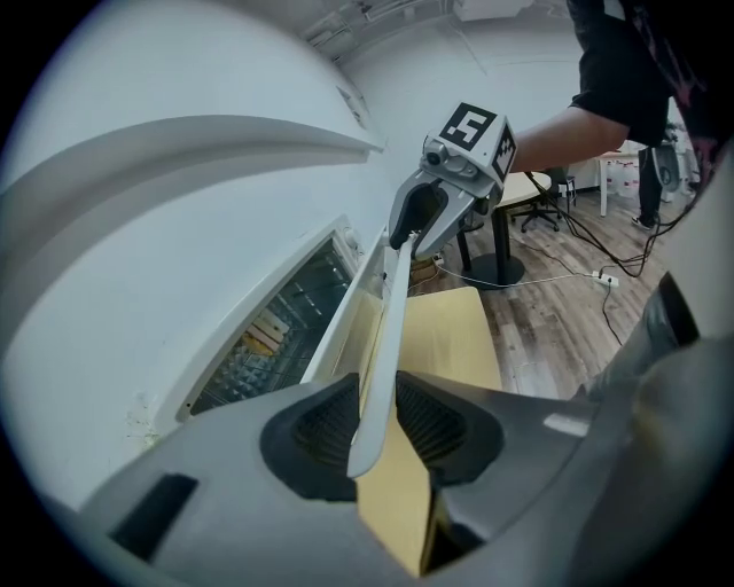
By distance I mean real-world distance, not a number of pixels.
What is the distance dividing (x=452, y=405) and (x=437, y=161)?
0.230 meters

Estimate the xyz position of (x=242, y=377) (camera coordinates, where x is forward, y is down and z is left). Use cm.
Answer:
(31.0, 19.4, 28.7)

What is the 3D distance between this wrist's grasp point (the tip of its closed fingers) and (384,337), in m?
0.026

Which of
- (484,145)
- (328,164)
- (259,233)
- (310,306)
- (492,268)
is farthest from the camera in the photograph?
(492,268)

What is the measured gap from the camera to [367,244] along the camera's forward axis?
50.91 inches

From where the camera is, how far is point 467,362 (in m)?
0.271

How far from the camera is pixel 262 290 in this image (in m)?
0.168

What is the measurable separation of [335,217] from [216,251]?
396mm

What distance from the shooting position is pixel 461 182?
6.53 inches

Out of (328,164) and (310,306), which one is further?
(328,164)

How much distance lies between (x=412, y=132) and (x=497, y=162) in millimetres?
2739

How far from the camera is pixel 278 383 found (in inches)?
14.39

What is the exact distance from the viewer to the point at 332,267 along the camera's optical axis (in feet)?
1.176

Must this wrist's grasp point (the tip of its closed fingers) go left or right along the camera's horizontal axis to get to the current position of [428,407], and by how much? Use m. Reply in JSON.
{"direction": "right", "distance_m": 0.021}

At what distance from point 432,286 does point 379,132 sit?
2.289m

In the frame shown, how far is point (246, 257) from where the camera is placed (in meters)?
0.494

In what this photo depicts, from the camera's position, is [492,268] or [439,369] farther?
[492,268]

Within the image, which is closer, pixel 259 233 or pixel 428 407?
pixel 428 407

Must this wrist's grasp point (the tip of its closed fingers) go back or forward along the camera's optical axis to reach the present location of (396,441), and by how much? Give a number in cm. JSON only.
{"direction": "forward", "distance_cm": 10.8}

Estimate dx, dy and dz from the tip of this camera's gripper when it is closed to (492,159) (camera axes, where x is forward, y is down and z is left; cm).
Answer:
(1.3, -18.0, -10.9)

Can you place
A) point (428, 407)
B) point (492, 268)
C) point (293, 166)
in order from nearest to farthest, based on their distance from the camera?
point (428, 407)
point (293, 166)
point (492, 268)

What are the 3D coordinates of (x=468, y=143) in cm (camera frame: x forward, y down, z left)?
(13.1, -15.0, -9.9)

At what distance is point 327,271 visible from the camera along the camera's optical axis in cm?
36.8

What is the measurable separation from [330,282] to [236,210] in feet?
1.506

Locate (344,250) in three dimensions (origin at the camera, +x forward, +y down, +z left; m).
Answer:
(0.335, -0.080, 0.053)

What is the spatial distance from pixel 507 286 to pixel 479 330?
1.239m

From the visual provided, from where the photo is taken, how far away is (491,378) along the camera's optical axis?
0.229m
